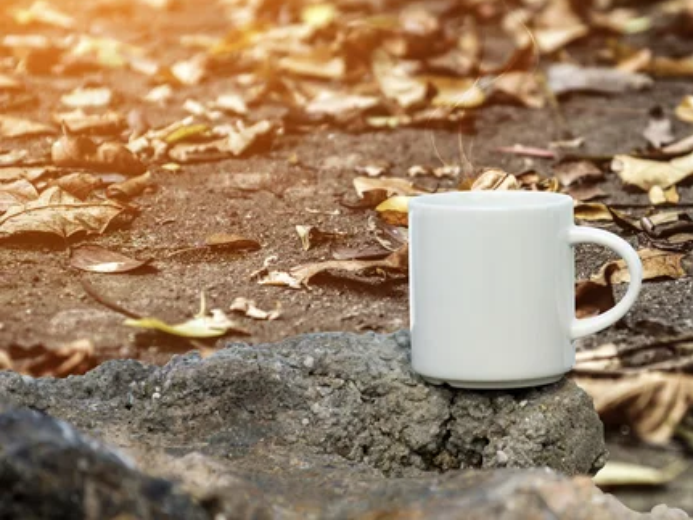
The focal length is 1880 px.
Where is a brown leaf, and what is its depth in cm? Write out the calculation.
Position in the image: (352, 268)
Endpoints: (266, 284), (407, 261)
Apparent size = sqrt((407 - 266)^2 + (284 - 261)^2) = 143 px
Real size ≈ 8.4 cm
Distance from the camera = focal length * real size / apparent size = 1880 * 8.4 / 143 = 110.4 cm
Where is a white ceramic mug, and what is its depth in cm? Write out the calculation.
Position in the image: (500, 287)
Endpoints: (412, 330), (613, 234)
Apparent size = sqrt((613 - 412)^2 + (330 - 234)^2) = 223 px
Real size ≈ 11.6 cm
Distance from the camera = focal length * real size / apparent size = 1880 * 11.6 / 223 = 97.8 cm
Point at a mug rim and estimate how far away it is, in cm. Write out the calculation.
Position in the image: (491, 200)
Endpoints: (409, 202), (571, 200)
Apparent size = sqrt((571 - 409)^2 + (202 - 200)^2) = 162 px
Real size ≈ 8.8 cm
Distance from the camera = focal length * real size / apparent size = 1880 * 8.8 / 162 = 102.1 cm
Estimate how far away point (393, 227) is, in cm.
113.9
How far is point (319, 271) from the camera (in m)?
1.101
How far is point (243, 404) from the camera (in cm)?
101.8
